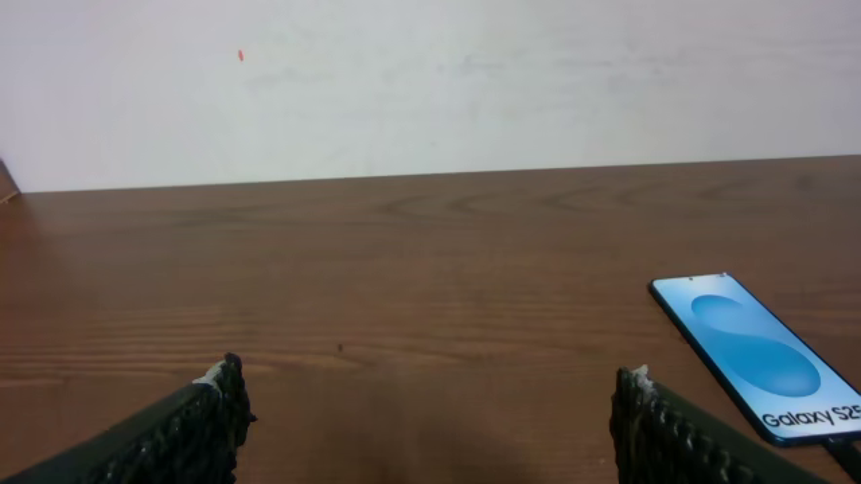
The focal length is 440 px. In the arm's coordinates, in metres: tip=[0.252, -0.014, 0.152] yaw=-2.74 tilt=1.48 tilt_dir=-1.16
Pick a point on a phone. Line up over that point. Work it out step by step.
Phone: pixel (797, 401)
Spot straight below the gripper: below the picture
Gap right in the picture ≈ 0.223 m
Gap up in the picture ≈ 0.118 m
Picture right, in the arm's axes = (cos(yaw), sin(yaw)) = (cos(-2.74), sin(-2.74)) = (-0.920, -0.391)
Picture up, in the arm's axes = (-sin(yaw), cos(yaw)) = (0.391, -0.920)
Move = gap right × picture right + gap up × picture up = 0.223 × (-0.920, -0.391) + 0.118 × (0.391, -0.920) = (-0.159, -0.196) m
Target = tip + move = (0.252, -0.014) + (-0.159, -0.196) = (0.093, -0.210) m
Distance to move = √((-0.159)² + (-0.196)²) = 0.252 m
Lined up already (within 0.02 m)? 0.252 ≥ 0.02, so no
